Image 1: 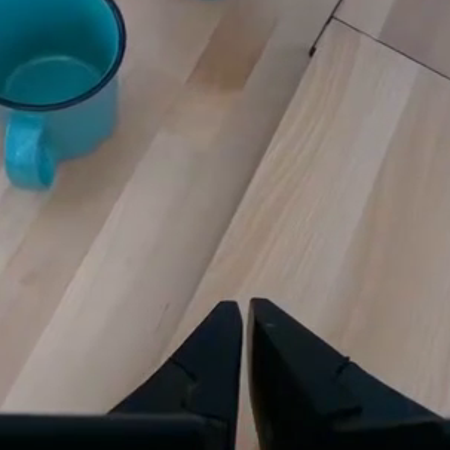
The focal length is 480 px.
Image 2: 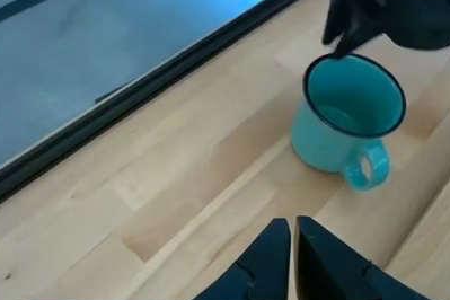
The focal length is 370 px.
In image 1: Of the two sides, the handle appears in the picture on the left.
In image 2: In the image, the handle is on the right.
